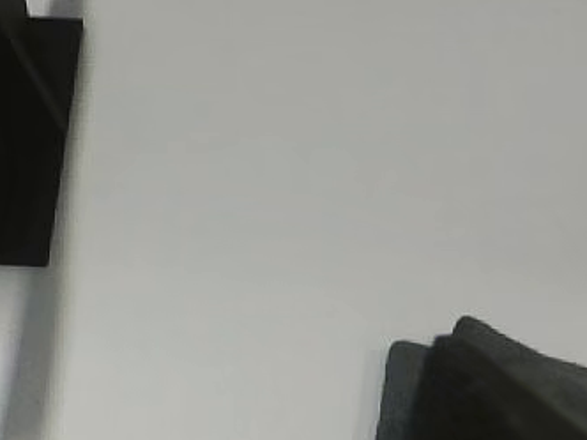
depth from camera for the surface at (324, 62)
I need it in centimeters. The camera sees the surface at (324, 62) at a depth of 48.1 centimetres.
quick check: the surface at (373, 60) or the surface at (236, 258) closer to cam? Between the surface at (373, 60) and the surface at (236, 258), the one that comes first in depth is the surface at (236, 258).
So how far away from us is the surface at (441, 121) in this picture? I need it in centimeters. The surface at (441, 121) lies at roughly 46.7 centimetres from the camera.
